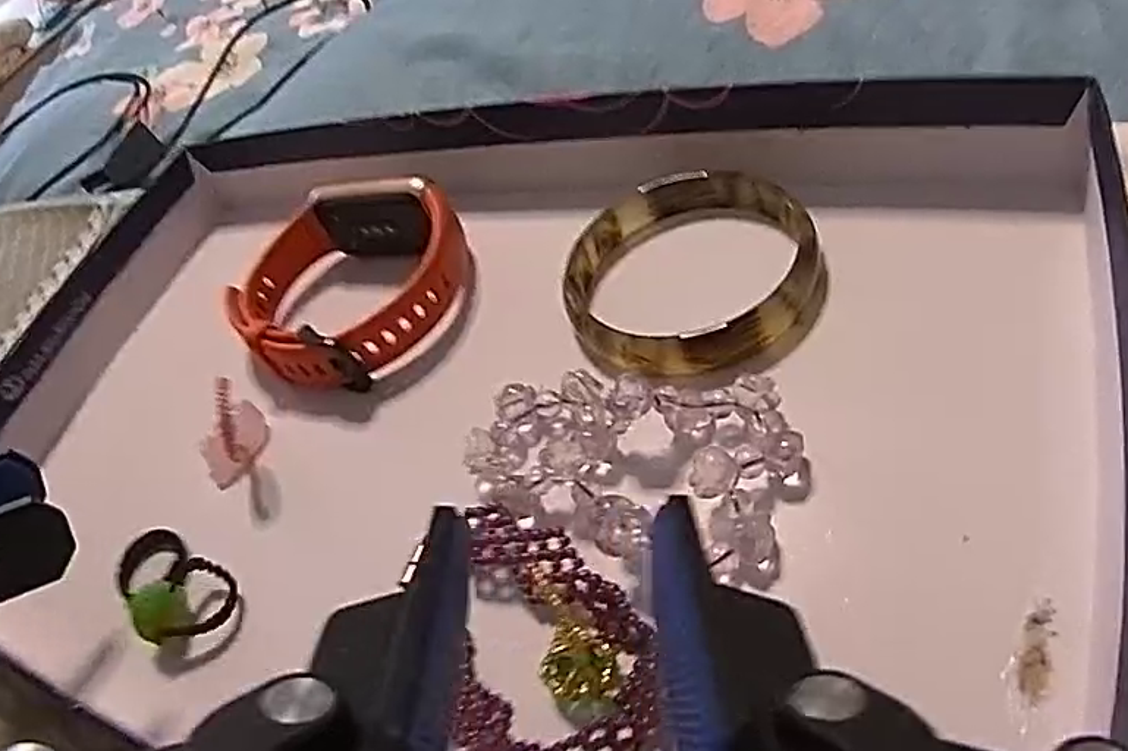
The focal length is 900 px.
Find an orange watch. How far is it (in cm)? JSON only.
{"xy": [404, 213], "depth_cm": 24.6}
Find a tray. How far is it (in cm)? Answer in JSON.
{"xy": [974, 405], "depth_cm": 16.5}
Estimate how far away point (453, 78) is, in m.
0.47
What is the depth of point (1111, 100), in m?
0.31
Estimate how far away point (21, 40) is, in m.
1.97
